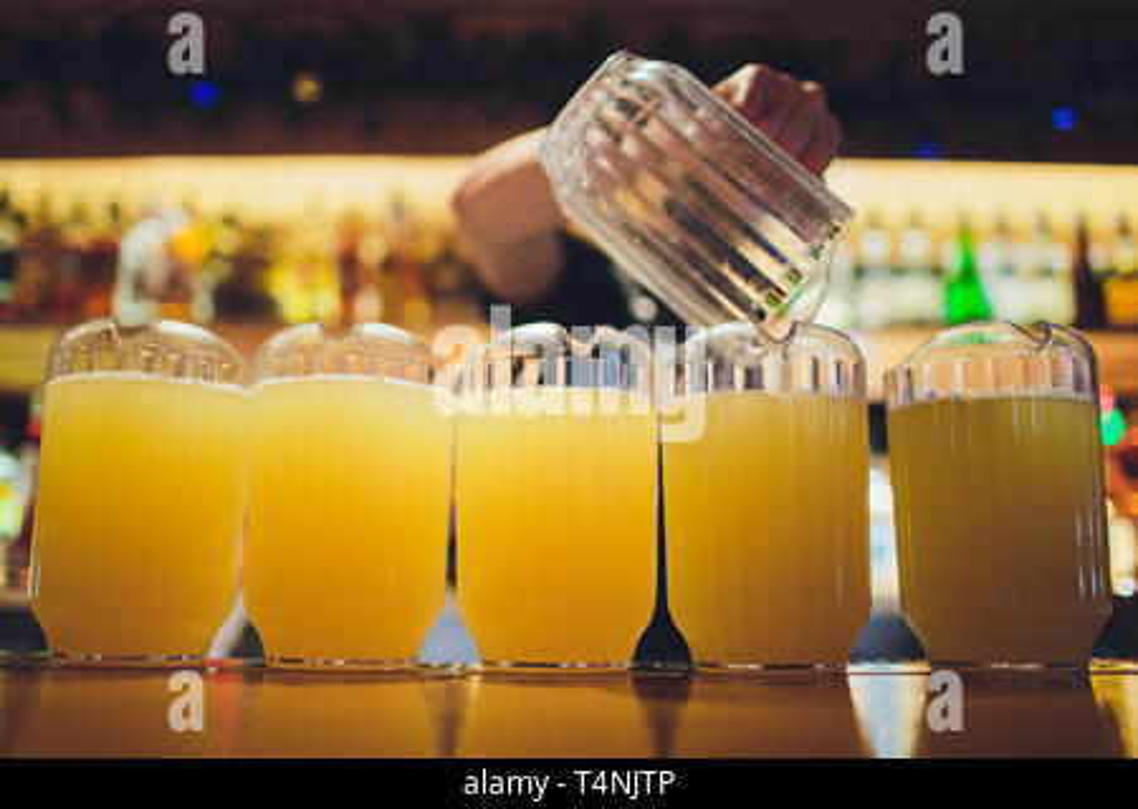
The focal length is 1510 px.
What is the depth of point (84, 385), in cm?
102.3
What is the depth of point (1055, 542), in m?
1.010
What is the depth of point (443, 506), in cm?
103.0
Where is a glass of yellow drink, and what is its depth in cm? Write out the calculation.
Position in the image: (140, 494)
Edges: (125, 663), (155, 322)
Size in pixels = √((155 − 125)² + (663 − 322)²) = 342 px
Actual size ≈ 22.9 cm
Depth = focal length × actual size / size in pixels = 1510 × 22.9 / 342 = 101.1 cm
